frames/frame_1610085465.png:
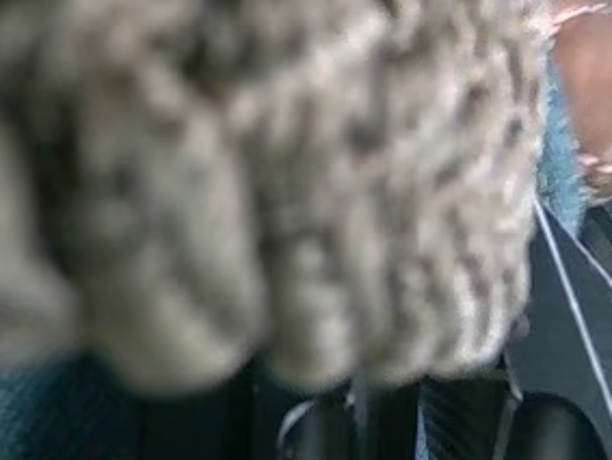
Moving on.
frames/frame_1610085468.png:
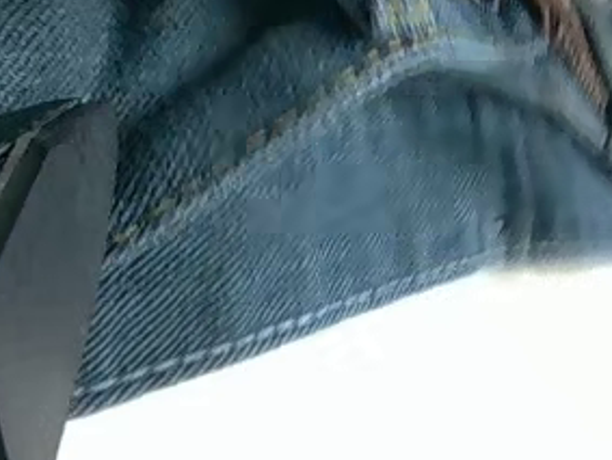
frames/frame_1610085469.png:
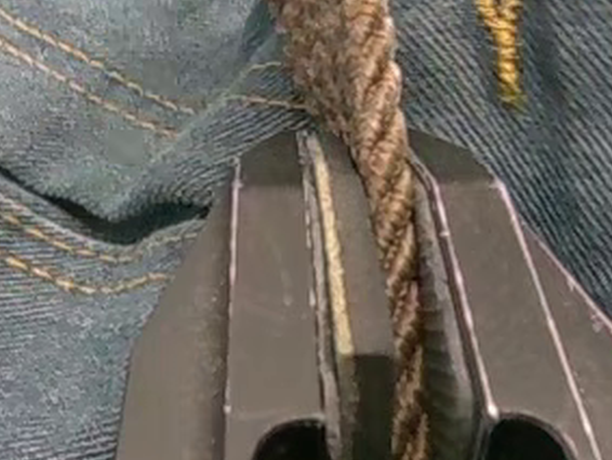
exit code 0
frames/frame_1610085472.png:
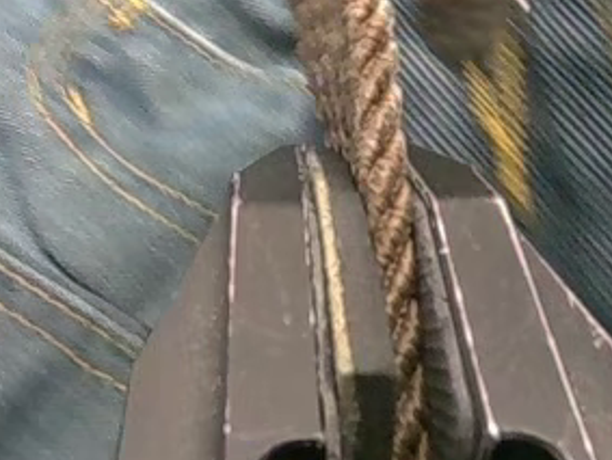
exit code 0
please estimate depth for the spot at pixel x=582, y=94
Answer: 4.0 inches from the camera.
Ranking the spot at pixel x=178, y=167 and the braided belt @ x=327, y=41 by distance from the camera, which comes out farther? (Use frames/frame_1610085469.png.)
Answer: The spot at pixel x=178, y=167, I'd say.
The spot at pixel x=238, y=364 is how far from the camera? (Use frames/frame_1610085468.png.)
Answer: About 4.6 inches from the camera.
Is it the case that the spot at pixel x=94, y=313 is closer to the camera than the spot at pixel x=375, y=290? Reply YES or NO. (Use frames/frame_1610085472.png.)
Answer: NO
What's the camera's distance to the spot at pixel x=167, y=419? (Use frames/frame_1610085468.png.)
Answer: Maybe 4.4 inches.
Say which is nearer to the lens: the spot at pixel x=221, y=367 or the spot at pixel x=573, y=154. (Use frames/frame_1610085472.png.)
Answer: Pretty sure it's the spot at pixel x=221, y=367.
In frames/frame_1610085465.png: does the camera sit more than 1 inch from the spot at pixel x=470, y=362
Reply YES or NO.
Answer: YES
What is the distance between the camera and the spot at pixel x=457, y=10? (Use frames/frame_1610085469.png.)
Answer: 3.8 inches or so.
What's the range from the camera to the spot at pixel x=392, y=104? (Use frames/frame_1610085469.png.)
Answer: The camera is 3.1 inches from the spot at pixel x=392, y=104.
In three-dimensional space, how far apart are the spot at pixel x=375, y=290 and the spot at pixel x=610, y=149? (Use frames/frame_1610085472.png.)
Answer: Close to 1.9 inches.
